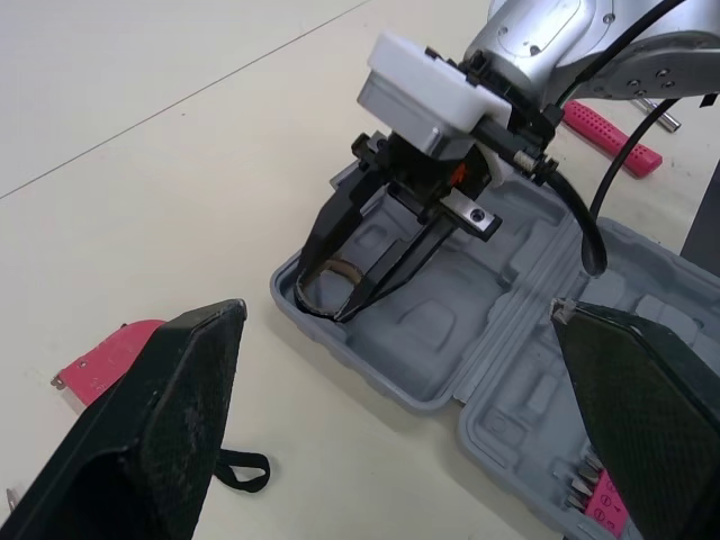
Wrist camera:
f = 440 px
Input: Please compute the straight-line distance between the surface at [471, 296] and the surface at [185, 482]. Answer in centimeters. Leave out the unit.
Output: 22.7
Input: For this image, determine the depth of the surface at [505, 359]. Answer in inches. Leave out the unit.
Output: 9.2
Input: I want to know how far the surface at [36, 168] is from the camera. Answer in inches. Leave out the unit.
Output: 12.3
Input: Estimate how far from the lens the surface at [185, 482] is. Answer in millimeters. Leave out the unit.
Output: 67
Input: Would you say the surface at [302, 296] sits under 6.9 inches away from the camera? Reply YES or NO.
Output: NO
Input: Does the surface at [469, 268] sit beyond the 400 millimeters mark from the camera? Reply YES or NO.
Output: NO
